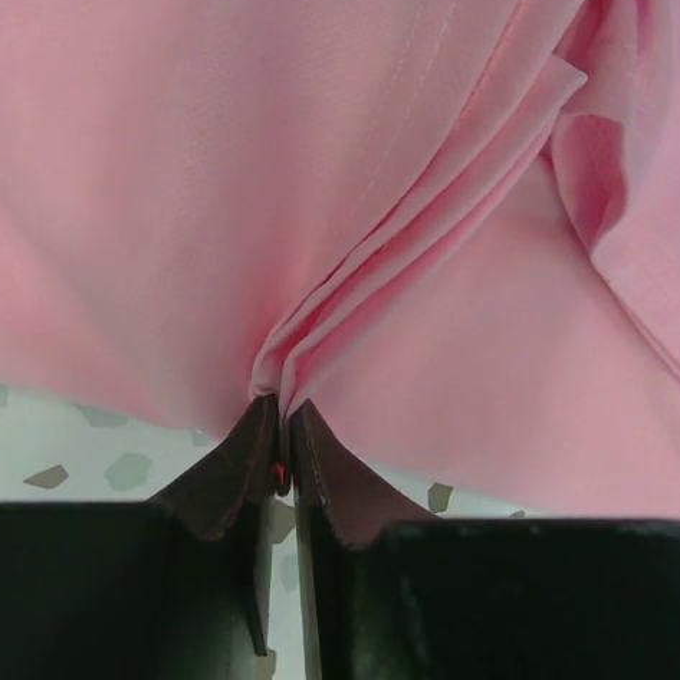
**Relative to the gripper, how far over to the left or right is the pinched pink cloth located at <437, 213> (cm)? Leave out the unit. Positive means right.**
3.9

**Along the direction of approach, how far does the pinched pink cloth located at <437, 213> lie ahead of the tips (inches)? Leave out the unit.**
1.3

